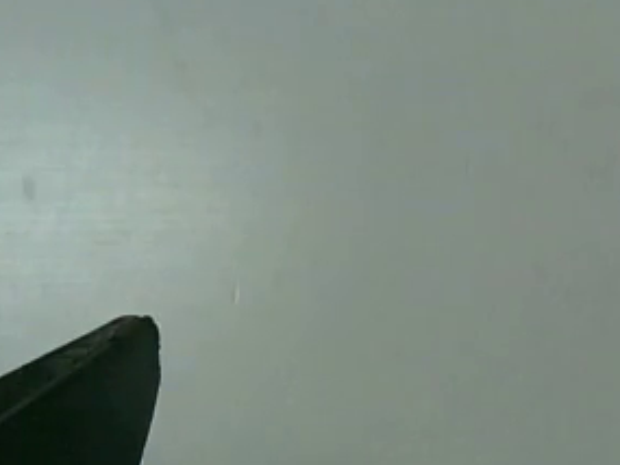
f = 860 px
**Question:** At what distance from the camera does pixel (x=333, y=224) appear? Give it in m. Answer in JSON.
**Answer:** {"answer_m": 0.314}

**Question:** At what distance from the camera does pixel (x=105, y=403) appear? Give it in m. Answer in JSON.
**Answer:** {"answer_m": 0.133}

**Question:** At what distance from the camera does pixel (x=579, y=211) appear? Give it in m. Answer in JSON.
**Answer:** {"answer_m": 0.365}

**Question:** At what distance from the camera does pixel (x=207, y=322) appear? Give it in m. Answer in JSON.
**Answer:** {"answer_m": 0.289}

**Question:** At what distance from the camera does pixel (x=259, y=424) appear? Give it in m. Answer in JSON.
**Answer:** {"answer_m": 0.290}

**Question:** At what distance from the camera does pixel (x=149, y=218) appear? Give it in m. Answer in JSON.
**Answer:** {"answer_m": 0.287}

**Question:** Find out if pixel (x=192, y=135) is farther than 0.5 metres from the camera
Answer in JSON.
**Answer:** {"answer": false}

